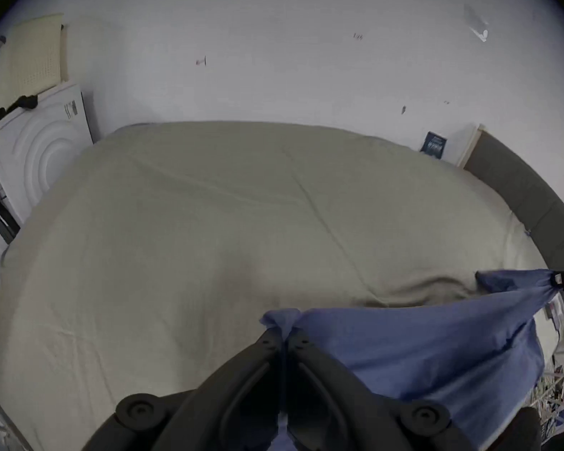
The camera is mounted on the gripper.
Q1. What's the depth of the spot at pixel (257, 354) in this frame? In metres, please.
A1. about 0.08m

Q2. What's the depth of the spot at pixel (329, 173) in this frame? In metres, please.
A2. about 0.48m

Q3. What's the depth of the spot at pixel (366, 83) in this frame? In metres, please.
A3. about 0.74m

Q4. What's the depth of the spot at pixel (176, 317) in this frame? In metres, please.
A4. about 0.20m

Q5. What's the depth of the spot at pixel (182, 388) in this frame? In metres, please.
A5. about 0.15m

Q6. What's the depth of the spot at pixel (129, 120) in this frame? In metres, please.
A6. about 0.76m

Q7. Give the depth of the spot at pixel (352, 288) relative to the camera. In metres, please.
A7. about 0.26m

